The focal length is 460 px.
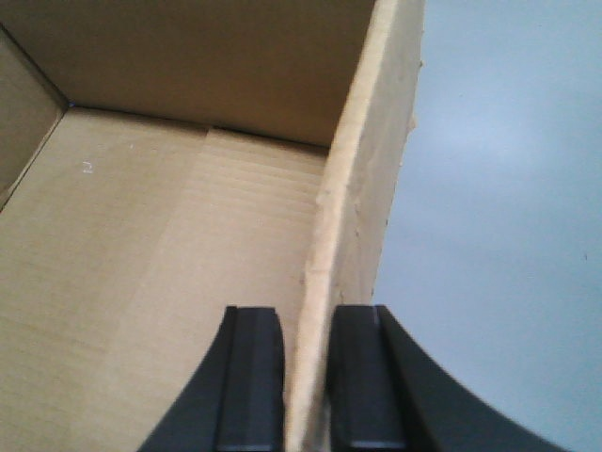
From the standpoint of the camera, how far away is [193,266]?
0.311 metres

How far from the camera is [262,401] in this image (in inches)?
3.09

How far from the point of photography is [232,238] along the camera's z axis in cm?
31.7

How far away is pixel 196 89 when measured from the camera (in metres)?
0.326

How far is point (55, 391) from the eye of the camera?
284 millimetres

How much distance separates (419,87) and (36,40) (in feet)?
1.208

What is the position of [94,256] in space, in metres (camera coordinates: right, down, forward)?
(-0.143, 0.032, 0.326)

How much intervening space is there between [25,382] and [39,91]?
213mm

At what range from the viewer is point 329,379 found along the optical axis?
0.296 ft

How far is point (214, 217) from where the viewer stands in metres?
0.328

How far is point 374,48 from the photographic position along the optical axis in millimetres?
128

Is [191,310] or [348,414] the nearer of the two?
[348,414]

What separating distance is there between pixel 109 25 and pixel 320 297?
266mm

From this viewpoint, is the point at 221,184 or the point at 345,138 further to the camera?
the point at 221,184

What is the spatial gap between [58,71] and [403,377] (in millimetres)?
357

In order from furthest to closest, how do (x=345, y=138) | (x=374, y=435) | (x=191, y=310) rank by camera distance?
(x=191, y=310), (x=345, y=138), (x=374, y=435)

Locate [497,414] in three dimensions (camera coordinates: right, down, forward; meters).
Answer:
(0.029, 0.030, 0.070)

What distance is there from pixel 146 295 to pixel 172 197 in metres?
0.074

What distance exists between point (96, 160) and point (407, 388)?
0.347 metres

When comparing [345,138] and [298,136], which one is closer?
[345,138]

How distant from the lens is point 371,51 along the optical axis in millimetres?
127

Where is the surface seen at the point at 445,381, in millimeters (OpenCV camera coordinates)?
(24, 28, 78)

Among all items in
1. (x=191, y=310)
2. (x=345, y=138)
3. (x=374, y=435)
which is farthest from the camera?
(x=191, y=310)
